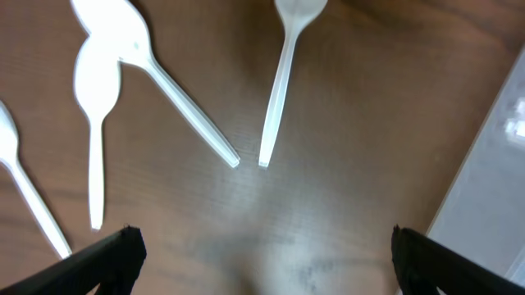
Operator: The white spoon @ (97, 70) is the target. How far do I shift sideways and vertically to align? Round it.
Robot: 13 cm to the left, then 4 cm up
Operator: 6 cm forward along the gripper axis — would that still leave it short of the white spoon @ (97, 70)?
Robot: Yes
